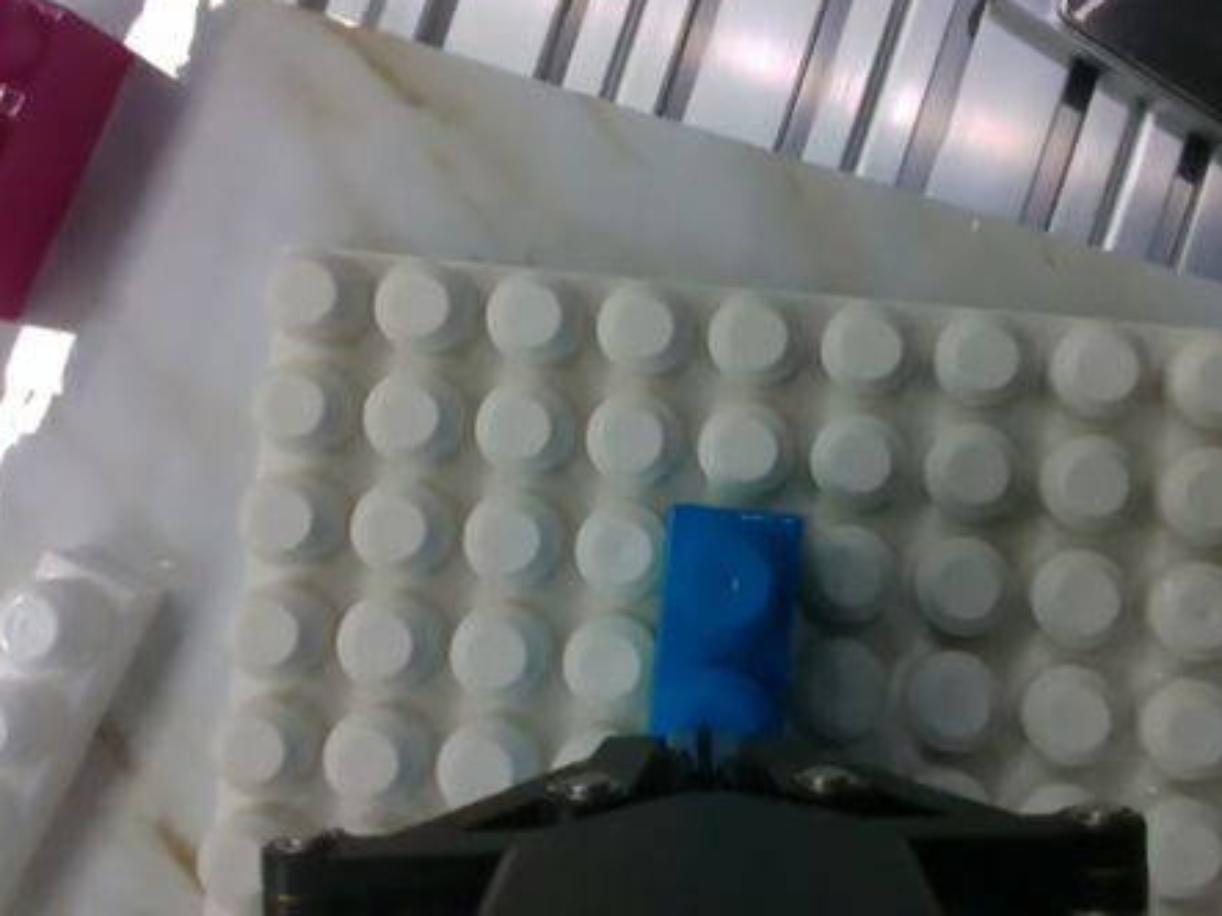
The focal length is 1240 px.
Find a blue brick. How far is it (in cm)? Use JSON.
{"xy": [729, 544], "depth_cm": 27.9}
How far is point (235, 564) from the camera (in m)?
0.388
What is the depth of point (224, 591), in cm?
38.8
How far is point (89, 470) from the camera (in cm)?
39.2
